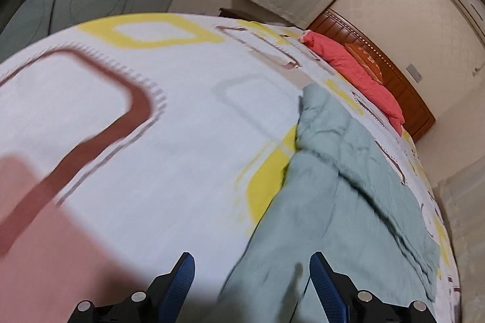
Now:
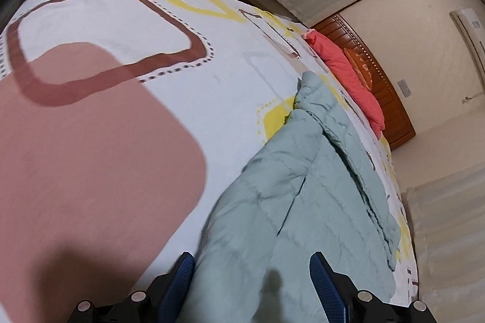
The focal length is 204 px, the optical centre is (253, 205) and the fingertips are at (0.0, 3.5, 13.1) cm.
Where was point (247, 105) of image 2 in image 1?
[219, 176]
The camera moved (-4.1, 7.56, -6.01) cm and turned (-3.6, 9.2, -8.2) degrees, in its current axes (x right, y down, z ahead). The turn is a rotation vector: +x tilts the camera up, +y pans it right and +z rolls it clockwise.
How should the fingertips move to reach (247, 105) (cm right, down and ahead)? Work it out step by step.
Match in image 1: (219, 176)
Lens distortion: small
With the camera's turn undone = (219, 176) rotated by (3.6, -9.2, 8.2) degrees = (189, 154)
Shift in x = 189 - 247 = -58 px
Pixels from centre = 189 - 253 = -64 px
Depth = (focal length * move right - pixels from centre * move ahead) / shift = (204 * (-4.1) - (-64) * (-6.01)) / (-58) = (-836.4 - 384.64) / (-58) = -1221.04 / (-58) = 21.1 cm
Right of the camera ~ -0.6 cm
Down from the camera ~ -11.3 cm
From the fingertips = (right, down, depth) - fingertips = (-0.6, -11.3, 21.1) - (0.0, 3.5, 13.1) = (-0.6, -14.8, 8.0) cm
If I closed now, would that point be between the fingertips? no
